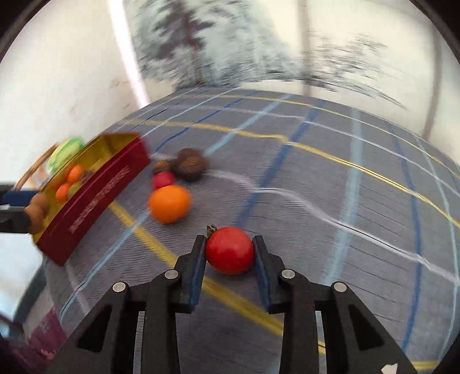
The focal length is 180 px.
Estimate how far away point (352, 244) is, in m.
0.128
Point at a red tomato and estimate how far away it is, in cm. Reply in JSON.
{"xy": [230, 251], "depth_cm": 9.9}
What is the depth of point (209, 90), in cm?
58.3
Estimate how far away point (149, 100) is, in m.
0.959
